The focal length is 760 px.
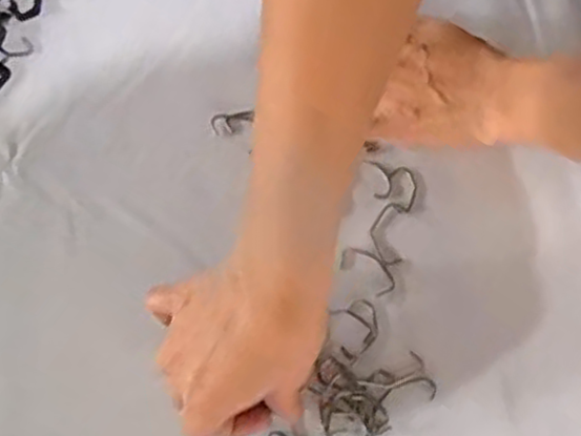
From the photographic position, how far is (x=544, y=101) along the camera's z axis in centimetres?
38.4

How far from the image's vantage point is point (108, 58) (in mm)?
491

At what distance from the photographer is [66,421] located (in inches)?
16.73

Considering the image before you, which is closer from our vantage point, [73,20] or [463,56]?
[463,56]

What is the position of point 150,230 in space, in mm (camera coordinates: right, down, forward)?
(-82, 8, 460)

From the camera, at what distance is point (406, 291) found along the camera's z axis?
43.1 cm

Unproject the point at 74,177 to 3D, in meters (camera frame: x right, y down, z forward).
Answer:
(-0.127, -0.024, 0.466)

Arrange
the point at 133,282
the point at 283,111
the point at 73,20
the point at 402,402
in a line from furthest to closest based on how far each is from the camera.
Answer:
the point at 73,20 > the point at 133,282 > the point at 402,402 > the point at 283,111

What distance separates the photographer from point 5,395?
16.83 inches

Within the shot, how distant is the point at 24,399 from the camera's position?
0.428 m

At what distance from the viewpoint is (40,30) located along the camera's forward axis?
1.635ft

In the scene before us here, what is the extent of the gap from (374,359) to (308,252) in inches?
4.81

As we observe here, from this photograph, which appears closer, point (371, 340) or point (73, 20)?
point (371, 340)

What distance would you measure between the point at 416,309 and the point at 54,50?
27.7cm

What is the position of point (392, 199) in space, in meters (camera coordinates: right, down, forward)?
(0.061, -0.011, 0.450)

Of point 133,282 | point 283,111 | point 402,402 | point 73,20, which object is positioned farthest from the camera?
point 73,20

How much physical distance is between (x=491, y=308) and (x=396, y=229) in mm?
71

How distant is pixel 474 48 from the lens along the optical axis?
427 mm

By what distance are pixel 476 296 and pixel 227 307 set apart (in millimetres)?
164

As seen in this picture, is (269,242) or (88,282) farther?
(88,282)

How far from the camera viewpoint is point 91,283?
0.451 meters

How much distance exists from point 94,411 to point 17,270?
0.093 metres

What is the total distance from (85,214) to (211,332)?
0.153 meters
